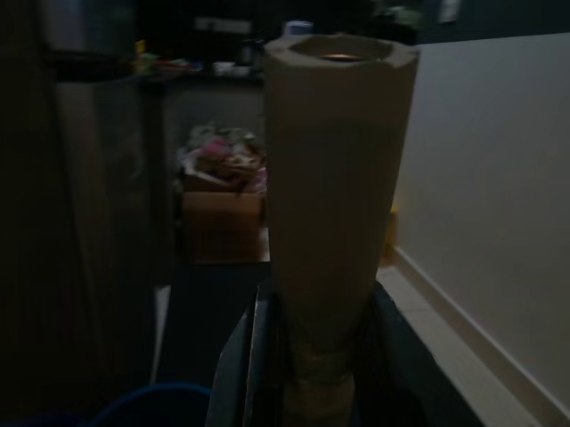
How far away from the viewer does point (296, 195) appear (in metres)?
0.06

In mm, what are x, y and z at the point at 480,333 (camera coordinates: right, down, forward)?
(636, 406, 1173)

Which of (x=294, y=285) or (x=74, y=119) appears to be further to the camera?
(x=74, y=119)

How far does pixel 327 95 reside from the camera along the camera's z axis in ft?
0.21

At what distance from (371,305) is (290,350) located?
0.073 ft

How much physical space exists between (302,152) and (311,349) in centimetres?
4.7

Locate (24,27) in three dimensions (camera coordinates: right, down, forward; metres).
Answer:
(-0.349, -0.243, 0.486)

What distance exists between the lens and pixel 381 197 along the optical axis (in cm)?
6.5

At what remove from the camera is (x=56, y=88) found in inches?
20.58

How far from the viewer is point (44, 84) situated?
20.34 inches

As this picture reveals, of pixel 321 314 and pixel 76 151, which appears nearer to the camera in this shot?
pixel 321 314

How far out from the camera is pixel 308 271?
0.07 metres

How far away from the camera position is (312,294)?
74 mm

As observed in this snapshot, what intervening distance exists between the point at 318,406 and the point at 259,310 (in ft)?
0.11

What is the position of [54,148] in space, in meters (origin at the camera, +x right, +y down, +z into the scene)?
(-0.354, -0.093, 0.554)

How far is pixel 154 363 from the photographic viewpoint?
3.430ft

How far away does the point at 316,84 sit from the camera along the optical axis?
0.211 feet

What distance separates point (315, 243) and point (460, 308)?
1.40 metres

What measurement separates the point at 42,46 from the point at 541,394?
4.358 feet

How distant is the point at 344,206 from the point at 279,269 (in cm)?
2.1

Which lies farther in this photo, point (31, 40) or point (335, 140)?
point (31, 40)
